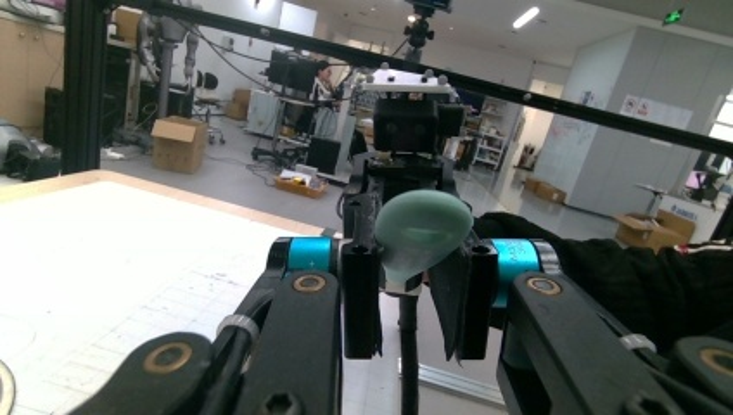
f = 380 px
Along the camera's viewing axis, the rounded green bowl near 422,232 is 8.5 centimeters out.
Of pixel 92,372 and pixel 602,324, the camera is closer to pixel 602,324.
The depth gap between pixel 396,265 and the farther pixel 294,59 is 342.0 centimeters.
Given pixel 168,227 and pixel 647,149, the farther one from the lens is pixel 647,149.
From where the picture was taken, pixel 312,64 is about 349.1 centimeters away.
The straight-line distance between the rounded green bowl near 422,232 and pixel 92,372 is 29.4 centimeters.
